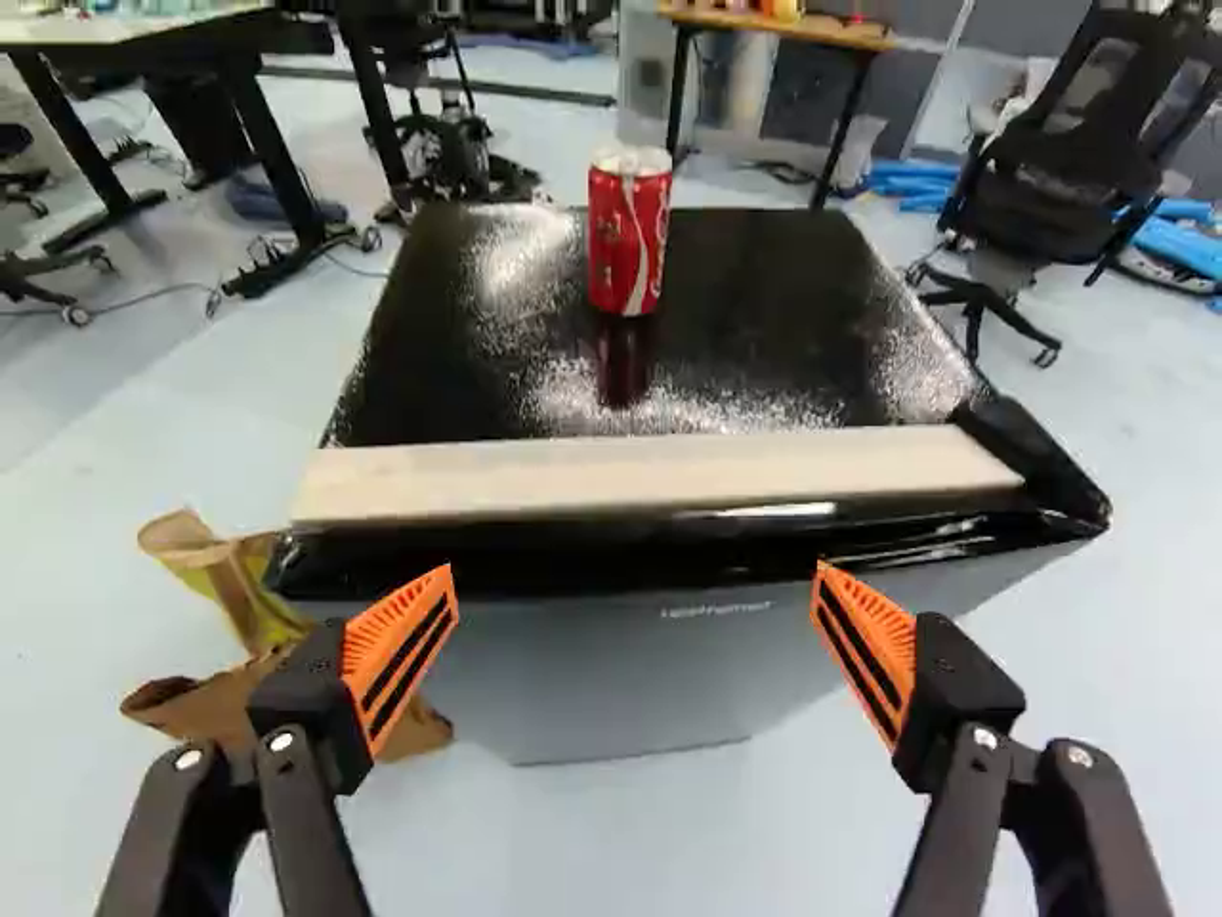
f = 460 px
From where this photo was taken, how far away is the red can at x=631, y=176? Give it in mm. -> 288 millimeters
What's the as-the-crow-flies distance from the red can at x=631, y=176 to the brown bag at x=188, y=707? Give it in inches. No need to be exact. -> 32 inches
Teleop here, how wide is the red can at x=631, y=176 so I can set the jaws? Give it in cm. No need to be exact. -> 5 centimeters
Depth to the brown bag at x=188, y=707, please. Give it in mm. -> 588 millimeters
